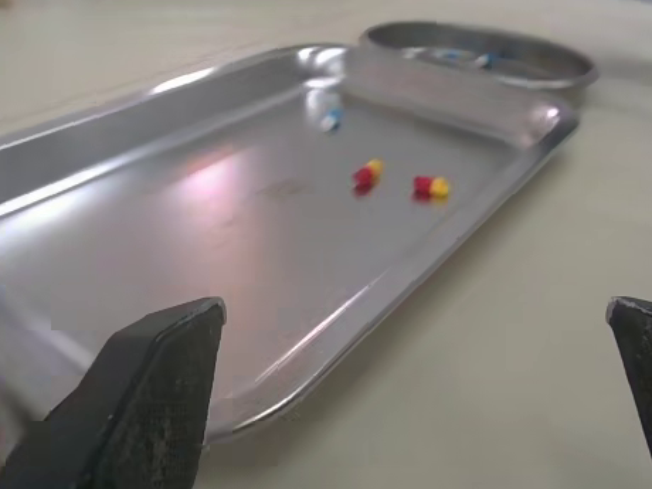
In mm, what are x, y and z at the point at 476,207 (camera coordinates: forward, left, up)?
(217, -60, 14)

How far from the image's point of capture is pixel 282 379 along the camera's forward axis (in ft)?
0.49

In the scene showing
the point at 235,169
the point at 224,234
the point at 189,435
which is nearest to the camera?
the point at 189,435

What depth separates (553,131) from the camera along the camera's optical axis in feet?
0.91

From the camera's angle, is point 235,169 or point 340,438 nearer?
point 340,438

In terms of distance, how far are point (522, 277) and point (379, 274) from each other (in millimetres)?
57

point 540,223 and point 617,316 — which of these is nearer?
point 617,316

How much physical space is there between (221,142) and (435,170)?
119 millimetres

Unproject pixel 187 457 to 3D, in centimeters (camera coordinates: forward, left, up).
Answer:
(8.3, 2.0, -3.2)

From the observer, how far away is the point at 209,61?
0.43 m

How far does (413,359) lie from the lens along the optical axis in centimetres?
18.0

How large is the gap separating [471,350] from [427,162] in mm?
139

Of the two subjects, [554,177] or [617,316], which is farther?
[554,177]

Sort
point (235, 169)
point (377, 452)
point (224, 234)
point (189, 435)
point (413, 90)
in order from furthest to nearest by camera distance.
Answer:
point (413, 90) → point (235, 169) → point (224, 234) → point (377, 452) → point (189, 435)

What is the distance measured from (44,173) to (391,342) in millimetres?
185

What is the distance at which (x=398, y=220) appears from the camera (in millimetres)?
248

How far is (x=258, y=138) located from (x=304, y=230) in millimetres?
100

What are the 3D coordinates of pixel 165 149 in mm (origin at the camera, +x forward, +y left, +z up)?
(307, 85, 51)

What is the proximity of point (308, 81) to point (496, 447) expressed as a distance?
0.972 ft

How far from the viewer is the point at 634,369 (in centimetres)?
9.0

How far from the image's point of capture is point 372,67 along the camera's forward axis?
37.5 cm

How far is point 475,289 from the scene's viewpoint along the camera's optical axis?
0.21 m

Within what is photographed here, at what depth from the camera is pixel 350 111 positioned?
13.97 inches
